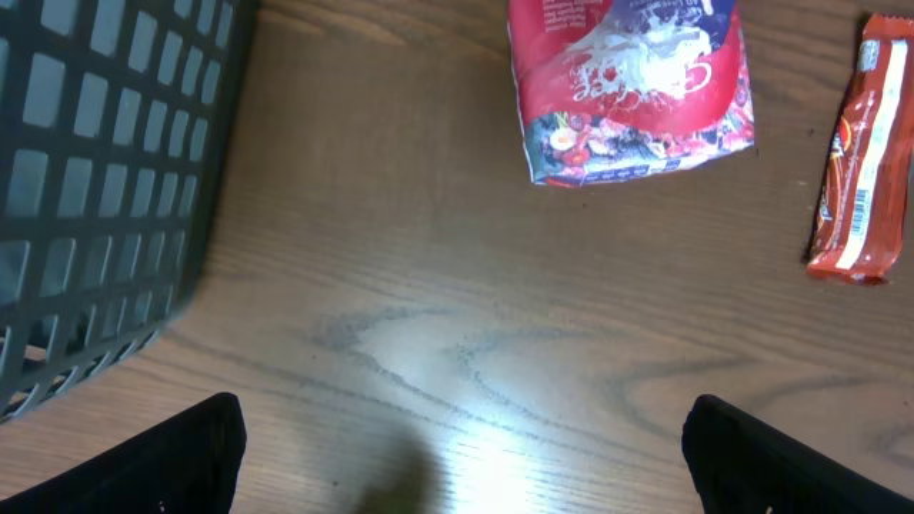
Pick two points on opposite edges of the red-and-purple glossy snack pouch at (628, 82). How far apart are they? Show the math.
True size ≈ 13.3 cm
Edges: (519, 96), (746, 69)
Apparent size = √((746 − 519)² + (96 − 69)²) = 229 px
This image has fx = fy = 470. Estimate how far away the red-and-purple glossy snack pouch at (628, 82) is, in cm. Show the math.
Distance from the camera = focal length × true size ÷ apparent size = 470 × 13.3 ÷ 229 = 27.3 cm
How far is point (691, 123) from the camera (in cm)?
26.7
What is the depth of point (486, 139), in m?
0.331
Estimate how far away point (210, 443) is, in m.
0.088
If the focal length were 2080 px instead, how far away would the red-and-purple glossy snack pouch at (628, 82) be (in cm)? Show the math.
Distance from the camera = focal length × true size ÷ apparent size = 2080 × 13.3 ÷ 229 = 120.8 cm
